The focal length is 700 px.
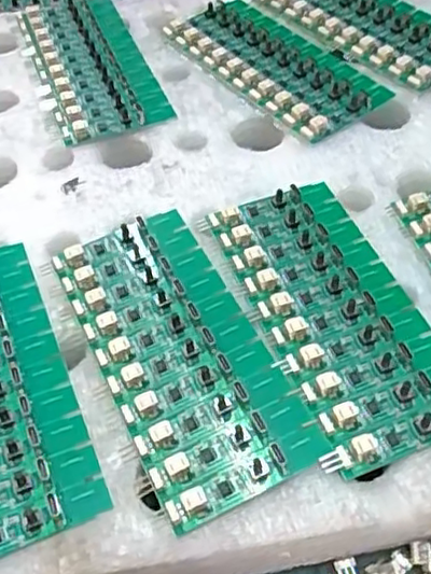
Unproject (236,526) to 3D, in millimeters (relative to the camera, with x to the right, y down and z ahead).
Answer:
(7, 82, 240)

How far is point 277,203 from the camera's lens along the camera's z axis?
0.329 metres

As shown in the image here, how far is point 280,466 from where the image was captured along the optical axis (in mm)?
243

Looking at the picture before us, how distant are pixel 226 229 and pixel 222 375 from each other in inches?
3.11

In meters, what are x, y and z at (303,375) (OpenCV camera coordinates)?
(0.034, 0.034, 0.271)

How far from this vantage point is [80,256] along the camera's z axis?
1.018ft

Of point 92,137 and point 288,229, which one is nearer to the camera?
point 288,229

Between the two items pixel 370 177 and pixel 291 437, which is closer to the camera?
pixel 291 437

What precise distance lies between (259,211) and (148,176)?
0.064m

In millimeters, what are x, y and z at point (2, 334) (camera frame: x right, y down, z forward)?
(-88, 20, 289)

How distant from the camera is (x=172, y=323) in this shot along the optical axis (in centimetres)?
28.6

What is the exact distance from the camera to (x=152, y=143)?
371mm

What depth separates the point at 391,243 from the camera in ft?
1.034

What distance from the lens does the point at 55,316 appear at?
11.81 inches

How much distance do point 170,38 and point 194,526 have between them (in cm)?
29.8

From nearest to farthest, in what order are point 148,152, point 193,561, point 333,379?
point 193,561
point 333,379
point 148,152

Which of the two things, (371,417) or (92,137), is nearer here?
(371,417)

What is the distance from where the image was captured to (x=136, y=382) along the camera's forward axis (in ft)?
0.889

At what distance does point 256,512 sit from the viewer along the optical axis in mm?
243

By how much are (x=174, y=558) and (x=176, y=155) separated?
0.671 feet

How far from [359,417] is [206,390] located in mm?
58

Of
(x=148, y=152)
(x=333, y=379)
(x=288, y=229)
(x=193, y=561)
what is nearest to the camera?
(x=193, y=561)

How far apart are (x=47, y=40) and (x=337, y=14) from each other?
0.587 ft
